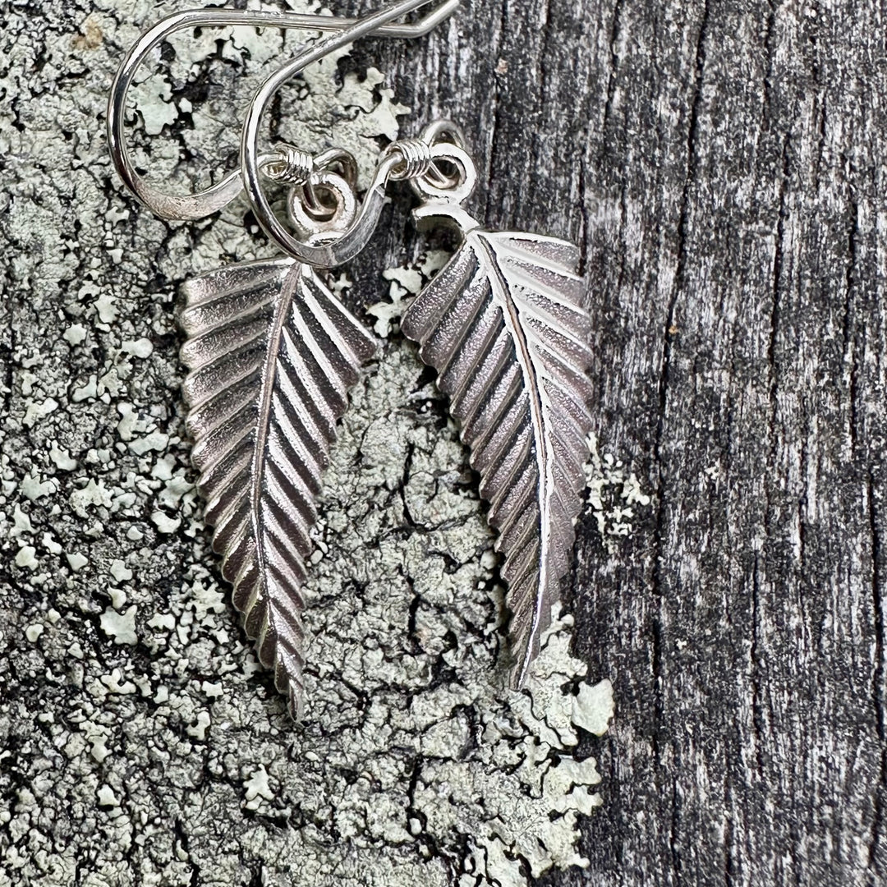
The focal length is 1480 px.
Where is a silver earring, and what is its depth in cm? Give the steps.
Pixel: (507, 379)
Opposite edges: (454, 126), (521, 685)
Apparent span = sqrt((521 - 454)^2 + (685 - 126)^2) = 563 px
Actual span: about 3.3 cm
Distance from the camera = focal length * actual span / apparent span = 1480 * 3.3 / 563 = 8.7 cm
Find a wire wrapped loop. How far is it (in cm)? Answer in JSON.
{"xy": [290, 165], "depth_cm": 8.2}
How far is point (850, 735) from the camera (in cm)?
8.8
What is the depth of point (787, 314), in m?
0.090
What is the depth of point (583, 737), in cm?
8.8
